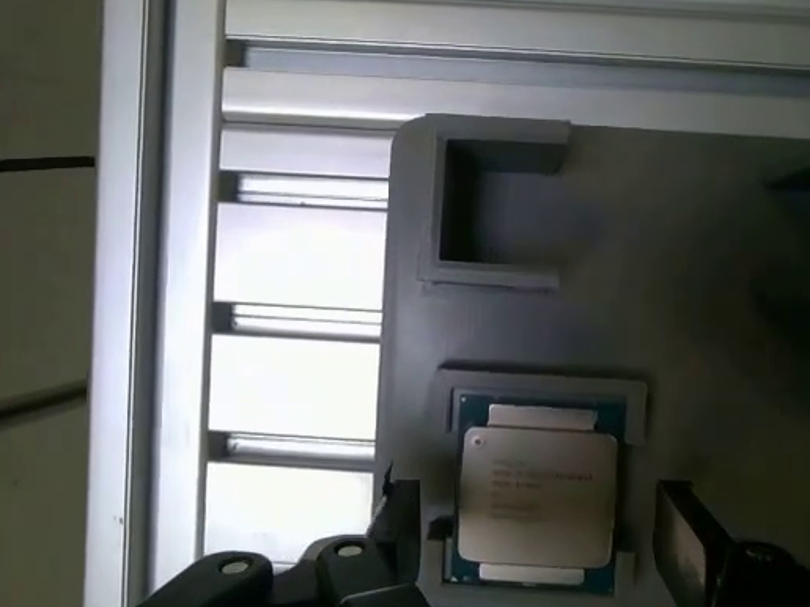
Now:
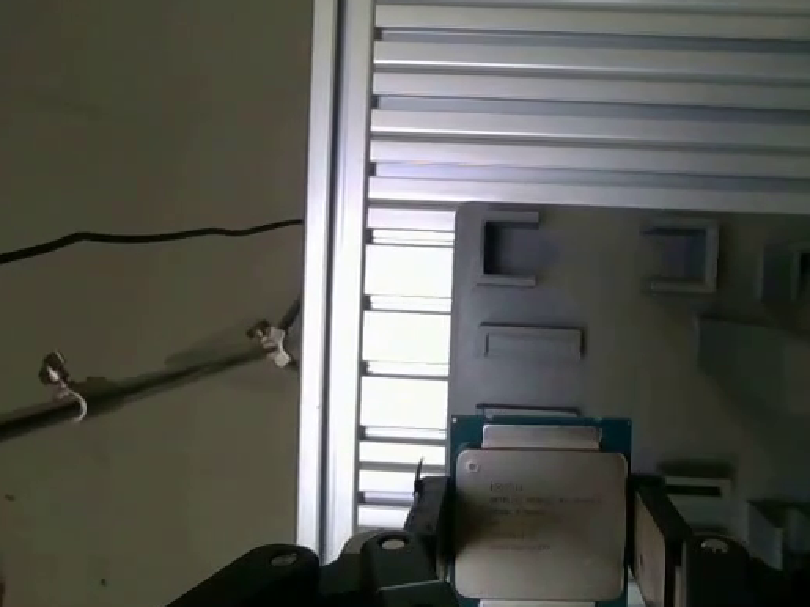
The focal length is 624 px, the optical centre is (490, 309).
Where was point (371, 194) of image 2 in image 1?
[229, 104]
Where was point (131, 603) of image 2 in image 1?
out of view
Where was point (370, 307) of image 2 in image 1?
[227, 326]
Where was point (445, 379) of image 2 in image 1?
[372, 470]
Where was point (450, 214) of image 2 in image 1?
[383, 144]
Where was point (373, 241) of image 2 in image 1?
[232, 197]
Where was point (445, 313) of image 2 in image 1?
[373, 340]
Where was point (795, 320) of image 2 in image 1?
out of view
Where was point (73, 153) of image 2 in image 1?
out of view
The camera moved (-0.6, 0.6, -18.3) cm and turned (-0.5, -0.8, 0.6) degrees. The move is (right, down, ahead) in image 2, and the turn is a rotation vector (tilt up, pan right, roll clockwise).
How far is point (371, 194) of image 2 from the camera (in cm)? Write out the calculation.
Same point in image 1: (229, 104)
Lens distortion: small
With the camera's turn undone = (229, 104) rotated by (0.5, 0.8, -0.6) degrees = (236, 102)
Disparity in x = 236 - 371 = -135 px
Pixels from centre = 236 - 490 = -254 px
Depth = (focal length * move right - pixels from centre * move ahead) / disparity = (624 * (-0.6) - (-254) * (-18.3)) / (-135) = (-374.4 - 4648.2) / (-135) = -5022.6 / (-135) = 37.2 cm
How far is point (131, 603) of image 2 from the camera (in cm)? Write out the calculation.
Same point in image 1: out of view, so can't triangulate
Depth by eye: about 124.5 cm
